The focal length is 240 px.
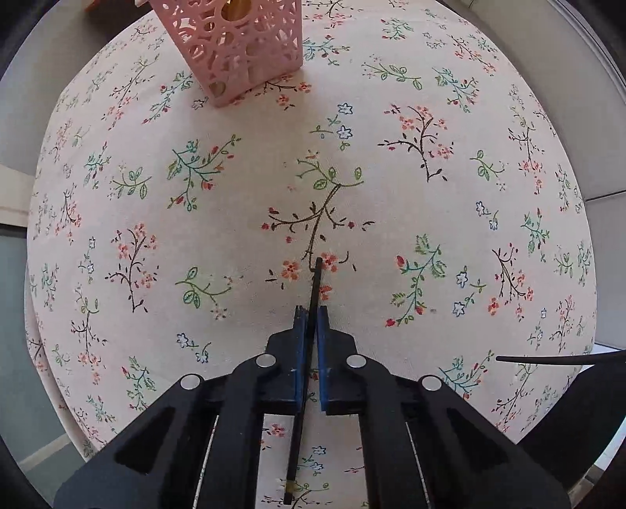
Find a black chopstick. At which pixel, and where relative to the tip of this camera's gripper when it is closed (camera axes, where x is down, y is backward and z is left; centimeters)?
(315, 282), offset (-2.1, 0.7, -0.1)

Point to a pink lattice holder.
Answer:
(238,47)

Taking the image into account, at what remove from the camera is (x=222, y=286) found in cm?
12.3

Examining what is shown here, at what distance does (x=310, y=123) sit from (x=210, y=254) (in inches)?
3.70

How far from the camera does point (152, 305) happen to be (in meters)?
0.121

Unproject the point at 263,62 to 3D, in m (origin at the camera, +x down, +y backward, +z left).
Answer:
(-0.118, -0.110, 0.030)

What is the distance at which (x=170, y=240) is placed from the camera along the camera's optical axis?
0.123 meters

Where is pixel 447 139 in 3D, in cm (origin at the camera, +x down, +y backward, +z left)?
(-7.6, -12.7, -8.7)

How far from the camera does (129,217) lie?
123mm

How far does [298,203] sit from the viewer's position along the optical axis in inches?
4.92

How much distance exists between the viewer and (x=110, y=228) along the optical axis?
123 millimetres

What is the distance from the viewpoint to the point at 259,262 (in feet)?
0.406

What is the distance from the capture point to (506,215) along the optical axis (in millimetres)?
126

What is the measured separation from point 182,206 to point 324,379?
11.8 centimetres

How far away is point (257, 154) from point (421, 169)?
0.096 m

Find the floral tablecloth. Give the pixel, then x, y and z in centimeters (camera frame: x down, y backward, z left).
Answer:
(430, 188), at (-4.0, -12.6, -6.9)

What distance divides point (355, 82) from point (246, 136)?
3.18 inches
